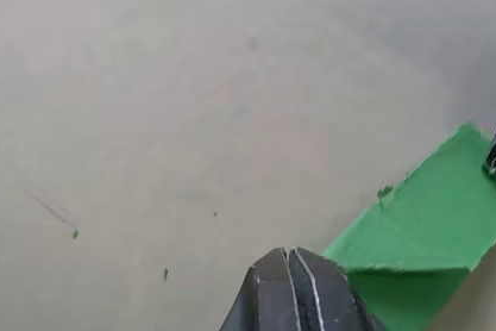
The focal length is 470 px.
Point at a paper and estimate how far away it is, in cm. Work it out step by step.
Location: (407, 254)
Edge pixels: (387, 187), (475, 266)
Size in the image = √((475 − 387)² + (266 − 187)²) = 118 px
Actual size ≈ 3.7 cm
Distance = focal length × actual size / size in the image = 470 × 3.7 / 118 = 14.7 cm
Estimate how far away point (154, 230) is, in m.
0.135
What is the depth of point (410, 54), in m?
0.193
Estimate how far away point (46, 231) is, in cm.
12.7
